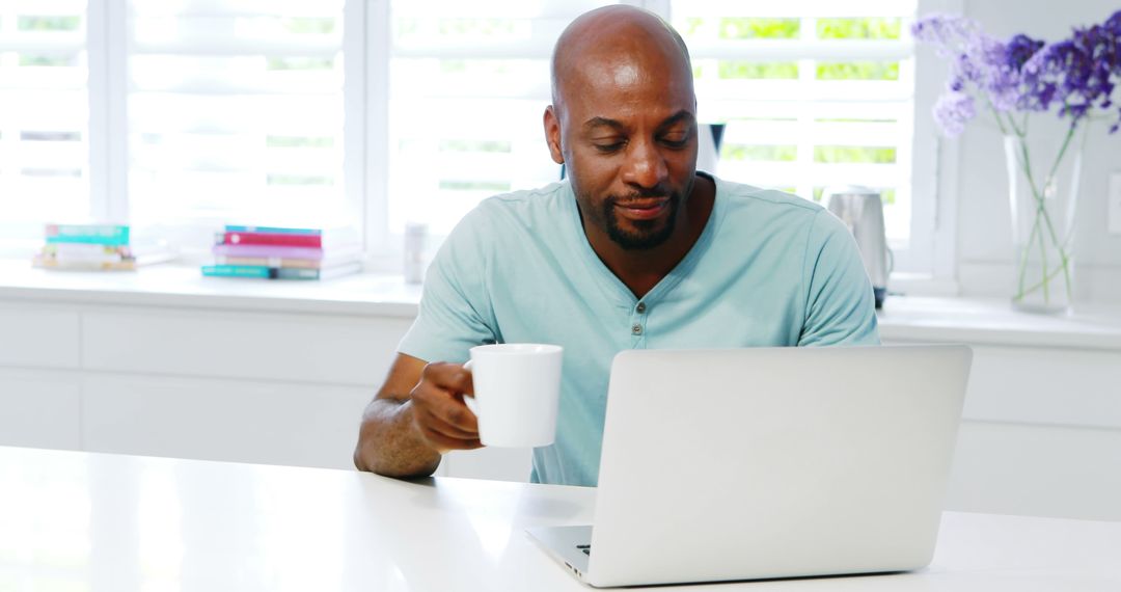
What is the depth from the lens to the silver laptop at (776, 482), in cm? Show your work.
Edges: (528, 529), (940, 520)
Real size parallel to the image plane ≈ 31.2 cm
Size in pixels = √((940 − 528)² + (529 − 520)²) = 412 px
Focal length ≈ 1300 px
Depth = focal length × real size ÷ size in pixels = 1300 × 31.2 ÷ 412 = 98.4 cm
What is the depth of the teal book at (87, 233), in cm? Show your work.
Edges: (45, 235), (130, 235)
Real size parallel to the image plane ≈ 19.5 cm
Size in pixels = 130 − 45 = 85 px
Depth = focal length × real size ÷ size in pixels = 1300 × 19.5 ÷ 85 = 298.2 cm
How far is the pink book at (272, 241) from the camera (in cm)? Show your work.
Edges: (222, 238), (322, 241)
Real size parallel to the image plane ≈ 22.3 cm
Size in pixels = √((322 − 222)² + (241 − 238)²) = 100 px
Depth = focal length × real size ÷ size in pixels = 1300 × 22.3 ÷ 100 = 289.9 cm
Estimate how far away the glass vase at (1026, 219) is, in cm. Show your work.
Edges: (1025, 140), (1025, 312)
Real size parallel to the image plane ≈ 34.2 cm
Size in pixels = 312 − 140 = 172 px
Depth = focal length × real size ÷ size in pixels = 1300 × 34.2 ÷ 172 = 258.5 cm
